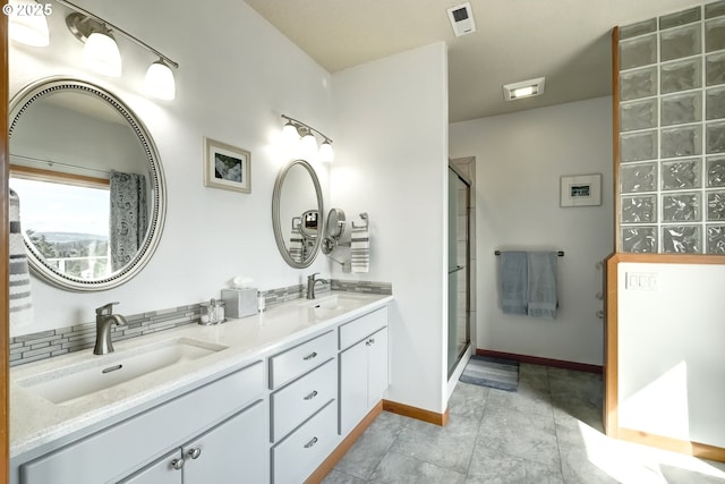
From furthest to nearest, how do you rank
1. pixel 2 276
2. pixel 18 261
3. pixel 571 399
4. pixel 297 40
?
pixel 571 399, pixel 297 40, pixel 18 261, pixel 2 276

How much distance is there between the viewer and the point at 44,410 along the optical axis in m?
0.77

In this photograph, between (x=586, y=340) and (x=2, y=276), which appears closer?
(x=2, y=276)

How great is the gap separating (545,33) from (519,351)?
286 cm

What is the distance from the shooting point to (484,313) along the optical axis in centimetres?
355

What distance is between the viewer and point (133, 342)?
126 cm

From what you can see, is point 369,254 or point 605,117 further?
point 605,117

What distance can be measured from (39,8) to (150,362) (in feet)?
4.10

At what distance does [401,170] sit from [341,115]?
0.71m

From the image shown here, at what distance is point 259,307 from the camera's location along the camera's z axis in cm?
180

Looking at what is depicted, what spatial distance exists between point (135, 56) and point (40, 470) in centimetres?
145

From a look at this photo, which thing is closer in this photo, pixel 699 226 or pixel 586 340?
pixel 699 226

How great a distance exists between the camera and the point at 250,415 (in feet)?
3.94

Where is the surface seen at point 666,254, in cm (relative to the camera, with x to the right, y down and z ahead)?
(178, 7, 190)

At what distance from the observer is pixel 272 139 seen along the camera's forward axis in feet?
6.67

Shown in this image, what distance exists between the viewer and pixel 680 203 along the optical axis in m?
1.89

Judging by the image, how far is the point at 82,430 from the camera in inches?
29.7

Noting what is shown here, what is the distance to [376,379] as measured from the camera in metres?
2.16

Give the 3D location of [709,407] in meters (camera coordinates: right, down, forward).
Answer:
(1.98, 0.94, 1.84)

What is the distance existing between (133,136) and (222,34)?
2.60 feet

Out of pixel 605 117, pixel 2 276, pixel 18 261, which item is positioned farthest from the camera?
pixel 605 117

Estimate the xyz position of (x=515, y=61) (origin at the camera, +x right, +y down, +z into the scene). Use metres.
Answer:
(1.15, -1.35, 2.43)

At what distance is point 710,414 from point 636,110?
71.8 inches
